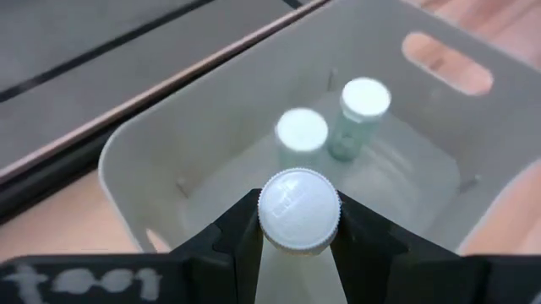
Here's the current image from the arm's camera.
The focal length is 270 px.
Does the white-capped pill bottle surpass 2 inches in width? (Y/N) N
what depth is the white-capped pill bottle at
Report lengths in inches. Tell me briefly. 3.4 inches from the camera.
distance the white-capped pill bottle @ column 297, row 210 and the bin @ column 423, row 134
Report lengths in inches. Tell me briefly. My estimate is 6.5 inches.
